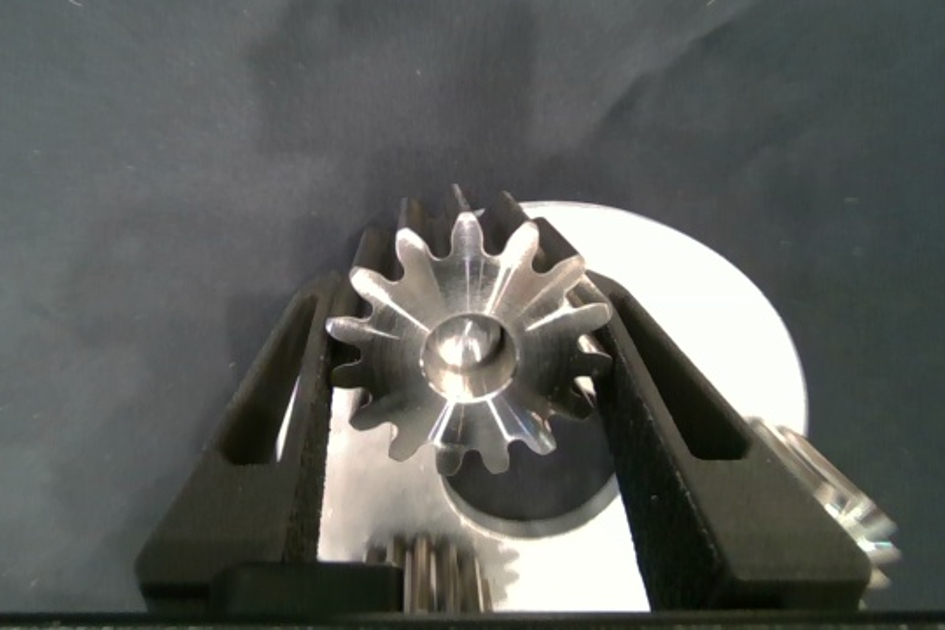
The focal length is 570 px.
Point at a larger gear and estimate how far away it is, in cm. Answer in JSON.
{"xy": [476, 347], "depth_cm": 10.3}
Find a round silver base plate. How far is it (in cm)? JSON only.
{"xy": [562, 571], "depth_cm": 16.3}
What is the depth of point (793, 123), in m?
0.12
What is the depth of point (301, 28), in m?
0.12
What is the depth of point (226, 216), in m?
0.14
